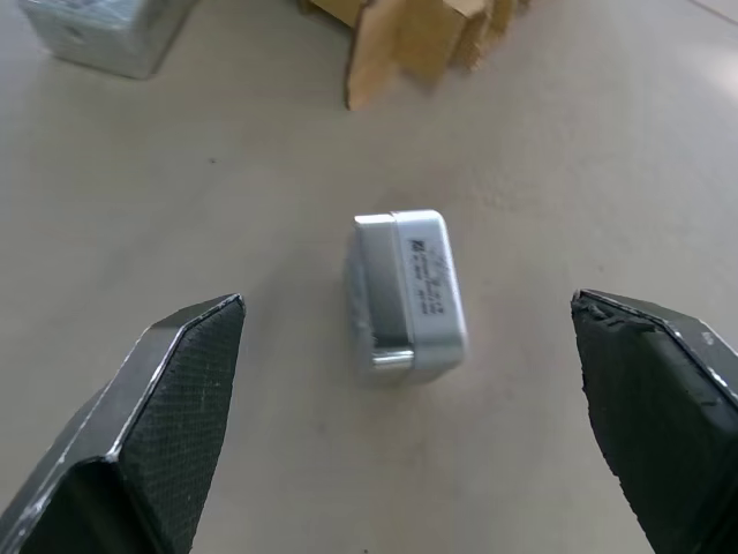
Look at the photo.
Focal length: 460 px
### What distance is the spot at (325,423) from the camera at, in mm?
about 127 mm

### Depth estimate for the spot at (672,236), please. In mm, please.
about 177 mm

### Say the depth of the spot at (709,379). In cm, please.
about 6.1 cm

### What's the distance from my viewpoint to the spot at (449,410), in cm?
about 13.1 cm

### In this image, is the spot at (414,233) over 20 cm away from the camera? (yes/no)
no

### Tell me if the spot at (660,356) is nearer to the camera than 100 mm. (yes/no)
yes

